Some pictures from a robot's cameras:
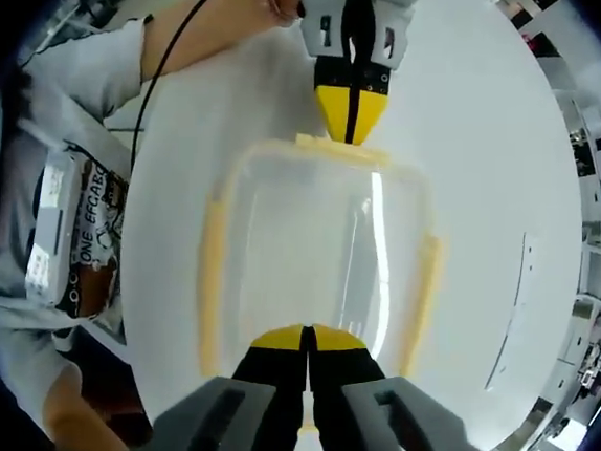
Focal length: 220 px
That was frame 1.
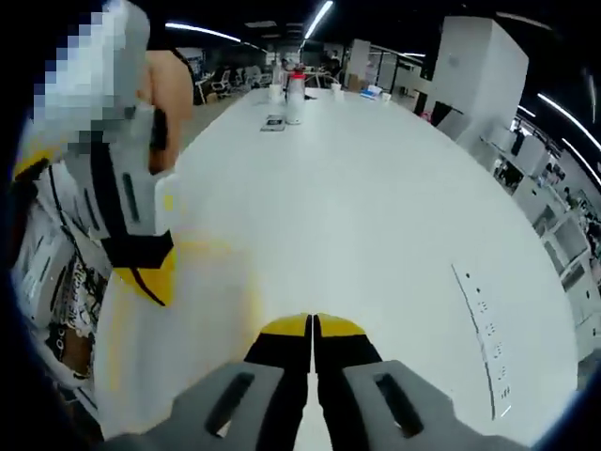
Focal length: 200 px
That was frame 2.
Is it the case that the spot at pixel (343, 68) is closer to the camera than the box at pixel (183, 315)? no
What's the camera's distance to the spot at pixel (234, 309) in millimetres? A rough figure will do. 195
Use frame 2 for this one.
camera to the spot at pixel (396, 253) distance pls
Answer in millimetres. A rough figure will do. 271
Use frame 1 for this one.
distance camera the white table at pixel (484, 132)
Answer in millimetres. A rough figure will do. 225
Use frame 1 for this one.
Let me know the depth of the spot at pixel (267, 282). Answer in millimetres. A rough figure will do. 193
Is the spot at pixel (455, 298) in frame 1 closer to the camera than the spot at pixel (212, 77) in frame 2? yes
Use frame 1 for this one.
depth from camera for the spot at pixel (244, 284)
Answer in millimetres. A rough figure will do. 191
